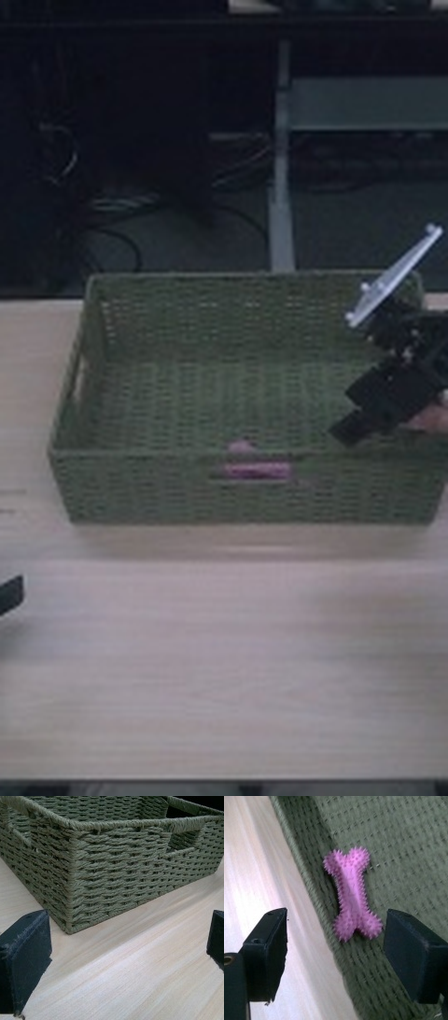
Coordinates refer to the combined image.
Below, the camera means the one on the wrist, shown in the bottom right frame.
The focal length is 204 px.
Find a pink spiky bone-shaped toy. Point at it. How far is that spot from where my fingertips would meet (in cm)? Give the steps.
Where the fingertips would meet: pixel (332, 919), depth: about 11.2 cm
Pink spiky bone-shaped toy: pixel (352, 896), depth: about 24.0 cm
Forward = object depth - fingertip depth = 24.0 - 11.2 = 12.8 cm
Right of the fingertips: about 3.4 cm
Down from the fingertips: about -2.0 cm
Straight-line distance = sqrt(forward^2 + right^2 + down^2) = sqrt(12.8^2 + 3.4^2 + (-2.0)^2) = 13.4 cm
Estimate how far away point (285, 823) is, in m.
0.173
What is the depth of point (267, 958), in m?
0.071
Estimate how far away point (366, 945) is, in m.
0.249
